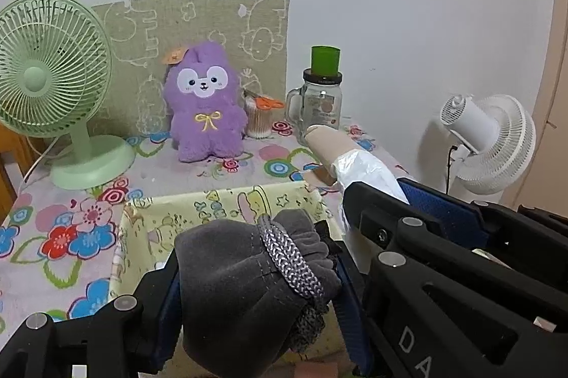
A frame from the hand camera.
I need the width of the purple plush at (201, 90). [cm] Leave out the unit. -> 11.9
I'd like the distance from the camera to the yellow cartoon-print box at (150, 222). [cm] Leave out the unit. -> 30.2
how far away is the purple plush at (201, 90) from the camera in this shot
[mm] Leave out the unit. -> 521
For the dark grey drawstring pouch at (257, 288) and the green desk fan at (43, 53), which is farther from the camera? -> green desk fan
